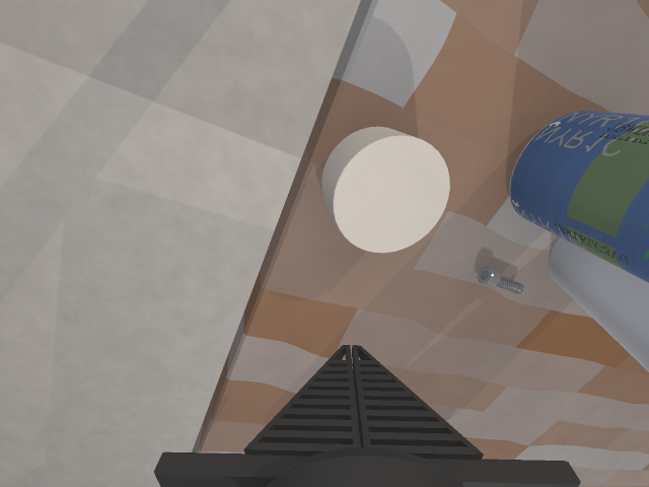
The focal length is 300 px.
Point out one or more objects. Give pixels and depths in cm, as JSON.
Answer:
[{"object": "bolt", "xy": [496, 279], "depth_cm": 20.0}, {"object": "cylinder", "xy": [384, 189], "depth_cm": 13.6}]

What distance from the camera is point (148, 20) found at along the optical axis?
0.596 metres

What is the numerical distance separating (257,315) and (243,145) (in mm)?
628

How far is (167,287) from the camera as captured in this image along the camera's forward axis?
874 millimetres

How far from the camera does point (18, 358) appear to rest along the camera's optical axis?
0.895 meters

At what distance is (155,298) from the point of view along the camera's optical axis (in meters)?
0.884

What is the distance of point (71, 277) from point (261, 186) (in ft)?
1.861

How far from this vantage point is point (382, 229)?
145 millimetres

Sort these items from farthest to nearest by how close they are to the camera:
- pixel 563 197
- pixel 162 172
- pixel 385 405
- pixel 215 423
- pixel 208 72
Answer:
pixel 162 172 → pixel 208 72 → pixel 215 423 → pixel 563 197 → pixel 385 405

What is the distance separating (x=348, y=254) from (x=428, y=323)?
9.2cm

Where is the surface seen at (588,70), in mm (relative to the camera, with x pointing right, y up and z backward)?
(139, 91, -158)

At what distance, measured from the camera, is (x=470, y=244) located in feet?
0.650

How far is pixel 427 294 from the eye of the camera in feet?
0.696

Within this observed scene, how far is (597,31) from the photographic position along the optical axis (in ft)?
0.493

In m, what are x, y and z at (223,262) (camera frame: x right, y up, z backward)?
(-0.290, -0.054, -0.868)

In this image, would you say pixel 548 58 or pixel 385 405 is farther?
pixel 548 58

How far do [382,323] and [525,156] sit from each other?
0.136 meters

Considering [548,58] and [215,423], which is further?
[215,423]
